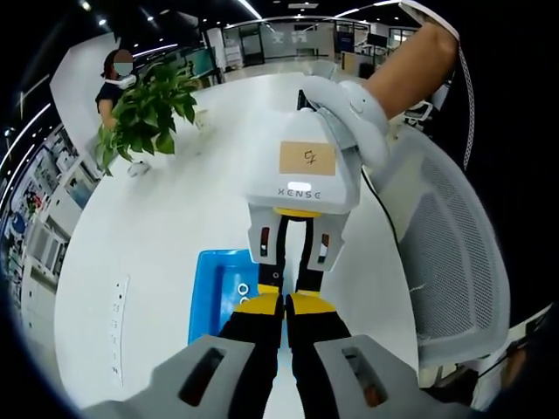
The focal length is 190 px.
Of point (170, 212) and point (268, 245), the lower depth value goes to point (268, 245).
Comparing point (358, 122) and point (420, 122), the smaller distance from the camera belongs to point (358, 122).
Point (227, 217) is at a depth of 37 centimetres.
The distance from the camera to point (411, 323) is 20 centimetres.
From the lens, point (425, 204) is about 29 centimetres away.
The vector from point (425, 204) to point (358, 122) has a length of 33 centimetres.
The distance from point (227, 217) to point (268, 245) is 24 centimetres.
